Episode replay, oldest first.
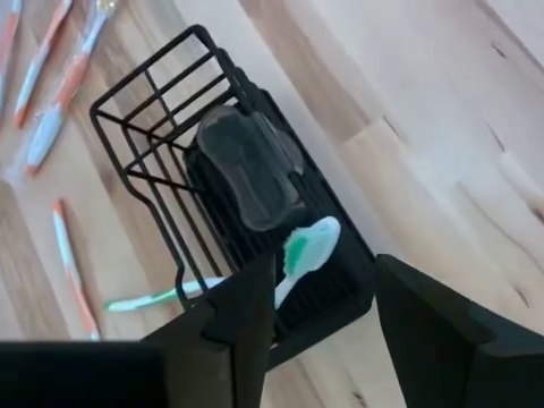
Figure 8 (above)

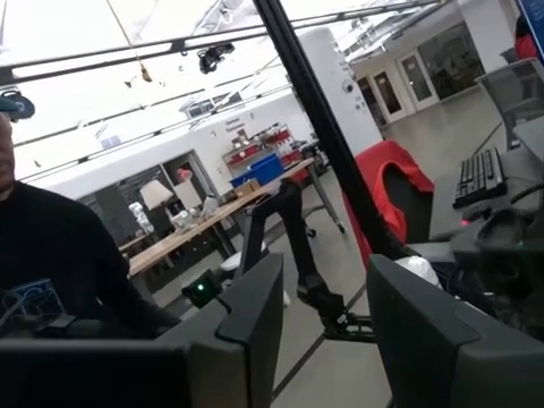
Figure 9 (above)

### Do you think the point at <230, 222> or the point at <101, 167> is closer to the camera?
The point at <230, 222>.

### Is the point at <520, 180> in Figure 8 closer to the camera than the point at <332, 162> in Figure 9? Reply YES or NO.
YES.

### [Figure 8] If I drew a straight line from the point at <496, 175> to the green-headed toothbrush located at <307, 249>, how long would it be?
151 mm.

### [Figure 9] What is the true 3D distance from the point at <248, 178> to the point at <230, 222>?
483 mm.

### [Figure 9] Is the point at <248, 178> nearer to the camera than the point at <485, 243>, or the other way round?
The point at <485, 243>.

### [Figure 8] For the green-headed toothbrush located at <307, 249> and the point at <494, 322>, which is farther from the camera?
The green-headed toothbrush located at <307, 249>.

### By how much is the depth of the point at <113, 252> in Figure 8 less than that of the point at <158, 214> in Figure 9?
2962 mm.

